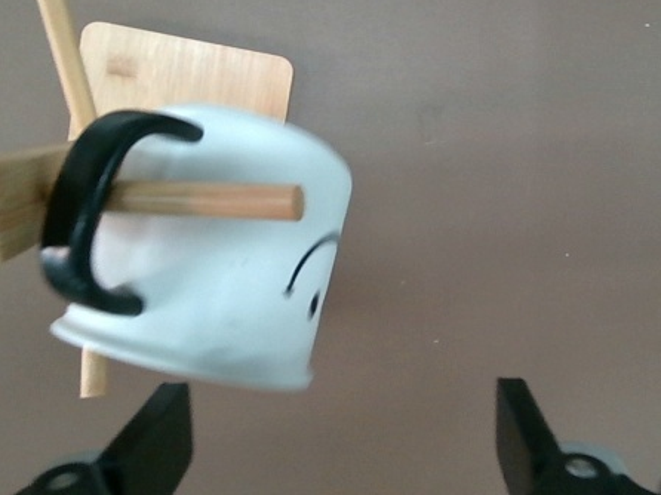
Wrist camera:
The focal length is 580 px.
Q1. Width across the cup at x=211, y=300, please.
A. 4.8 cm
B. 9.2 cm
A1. B

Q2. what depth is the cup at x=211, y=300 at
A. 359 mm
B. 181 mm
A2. B

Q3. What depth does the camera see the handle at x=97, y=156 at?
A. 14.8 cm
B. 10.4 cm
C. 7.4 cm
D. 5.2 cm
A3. A

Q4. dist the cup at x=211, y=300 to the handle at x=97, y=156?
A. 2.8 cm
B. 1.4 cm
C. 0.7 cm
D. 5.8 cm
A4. D

